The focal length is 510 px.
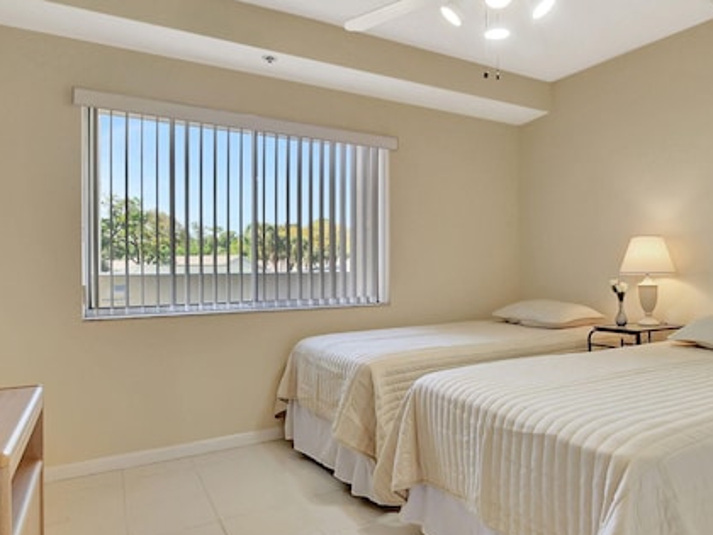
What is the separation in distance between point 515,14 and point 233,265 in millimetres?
2284

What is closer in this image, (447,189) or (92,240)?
(92,240)

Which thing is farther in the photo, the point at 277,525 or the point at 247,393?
the point at 247,393

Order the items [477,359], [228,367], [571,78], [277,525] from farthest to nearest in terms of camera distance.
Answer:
[571,78] → [228,367] → [477,359] → [277,525]

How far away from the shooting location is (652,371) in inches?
80.5

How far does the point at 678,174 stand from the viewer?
3141mm

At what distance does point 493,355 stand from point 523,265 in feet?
5.96

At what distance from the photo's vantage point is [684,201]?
10.2 ft

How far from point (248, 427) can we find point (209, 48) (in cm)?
232

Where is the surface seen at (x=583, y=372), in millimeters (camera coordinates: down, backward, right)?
(431, -2021, 934)

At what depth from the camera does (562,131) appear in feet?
13.1

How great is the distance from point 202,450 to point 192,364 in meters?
0.53

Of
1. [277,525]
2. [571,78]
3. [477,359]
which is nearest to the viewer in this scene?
[277,525]

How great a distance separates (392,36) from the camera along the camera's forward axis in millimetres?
3260

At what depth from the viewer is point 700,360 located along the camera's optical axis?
7.36 ft

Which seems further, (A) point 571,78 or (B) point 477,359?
(A) point 571,78

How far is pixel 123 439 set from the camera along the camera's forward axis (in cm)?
302

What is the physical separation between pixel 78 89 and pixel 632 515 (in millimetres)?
3136

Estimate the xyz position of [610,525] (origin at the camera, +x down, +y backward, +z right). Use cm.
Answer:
(61, -117, 60)

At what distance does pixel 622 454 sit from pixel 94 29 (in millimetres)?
3076

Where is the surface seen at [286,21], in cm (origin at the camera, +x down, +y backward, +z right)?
(-146, -299, -41)

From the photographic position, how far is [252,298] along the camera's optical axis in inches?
134

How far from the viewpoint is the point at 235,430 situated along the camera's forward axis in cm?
330
